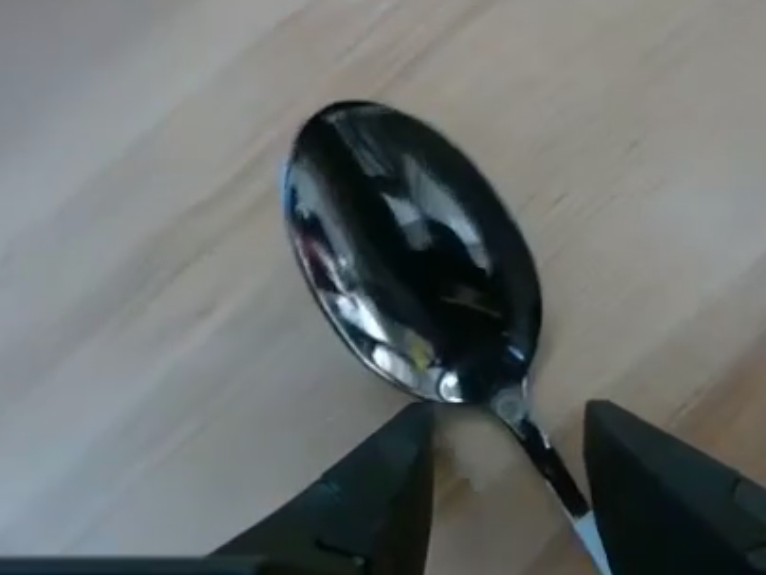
Q: gripper to the spoon: go left or go right?
A: Left
Q: From the end effector's own viewpoint, up or down to point at the spoon?
A: Up
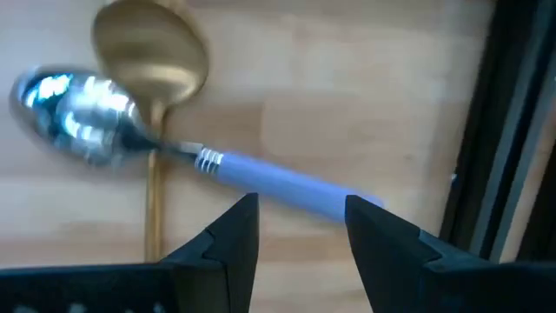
Q: gripper to the gold spoon: go left or go right?
A: Left
Q: From the end effector's own viewpoint, up or down to point at the gold spoon?
A: Up
